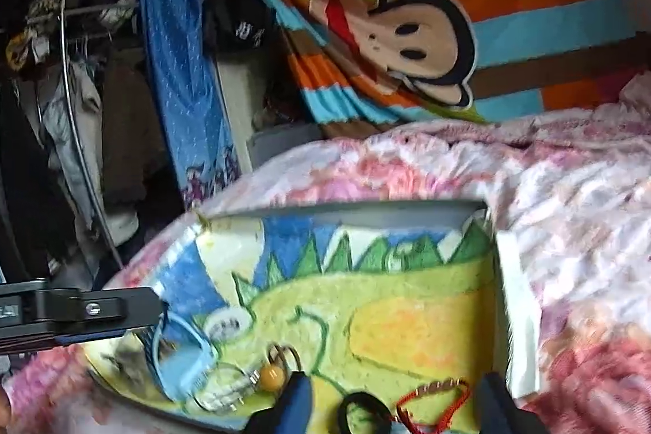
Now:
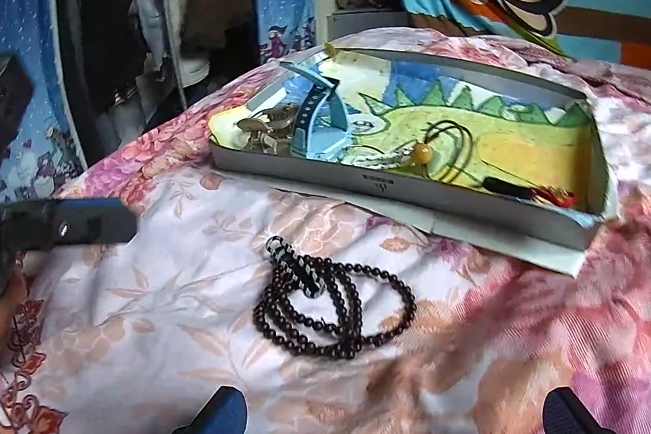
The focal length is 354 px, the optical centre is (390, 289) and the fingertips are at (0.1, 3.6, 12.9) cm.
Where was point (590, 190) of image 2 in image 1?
[493, 369]
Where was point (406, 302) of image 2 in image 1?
out of view
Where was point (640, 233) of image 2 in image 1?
[567, 414]
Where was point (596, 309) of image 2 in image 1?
out of view
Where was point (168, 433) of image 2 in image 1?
out of view
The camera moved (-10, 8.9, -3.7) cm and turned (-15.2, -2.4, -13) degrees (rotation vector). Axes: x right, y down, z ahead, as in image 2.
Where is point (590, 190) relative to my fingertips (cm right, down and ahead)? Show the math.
Same point in image 1: (493, 369)
Lens distortion: too large to triangulate
Depth by eye ≈ 25.7 cm
Right of the camera ≈ 16.9 cm
Down from the camera ≈ -8.4 cm
From the fingertips = (right, down, depth) - fingertips = (16.9, -8.4, 25.7) - (0.1, 3.6, 12.9) = (16.8, -12.0, 12.8) cm
If I closed now, would that point be between the fingertips? no
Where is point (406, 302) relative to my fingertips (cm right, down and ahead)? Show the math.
Same point in image 1: out of view, so can't triangulate
Depth by eye ≈ 21.8 cm
Right of the camera = (x - centre x) × depth / focal length = (406 - 390) × 21.8 / 354 = 1.0 cm
Down from the camera = (y - centre y) × depth / focal length = (302 - 289) × 21.8 / 354 = 0.8 cm
From the fingertips = (right, down, depth) - fingertips = (1.0, 0.8, 21.8) - (0.1, 3.6, 12.9) = (0.9, -2.8, 8.9) cm
If I closed now, would that point be between the fingertips? no
